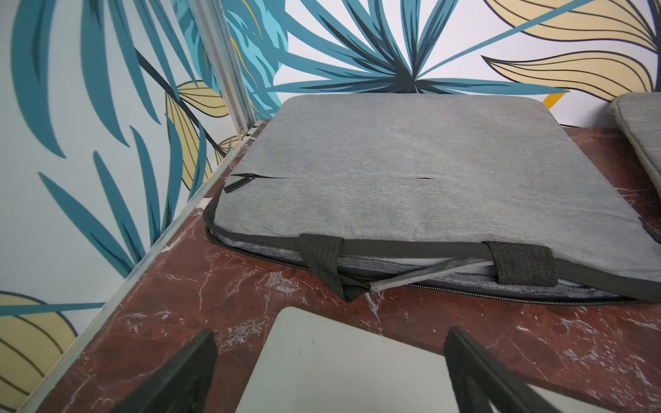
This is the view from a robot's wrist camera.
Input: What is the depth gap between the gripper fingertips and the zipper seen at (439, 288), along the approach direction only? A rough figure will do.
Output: Close to 3 inches.
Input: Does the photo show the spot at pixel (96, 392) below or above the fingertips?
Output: The spot at pixel (96, 392) appears below the fingertips in the photo.
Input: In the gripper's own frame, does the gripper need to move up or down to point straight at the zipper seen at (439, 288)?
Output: Shift down.
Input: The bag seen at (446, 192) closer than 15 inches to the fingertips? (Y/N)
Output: Y
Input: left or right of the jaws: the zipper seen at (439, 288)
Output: The answer is right.
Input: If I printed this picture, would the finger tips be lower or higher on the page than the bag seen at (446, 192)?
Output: The finger tips are lower in the picture.
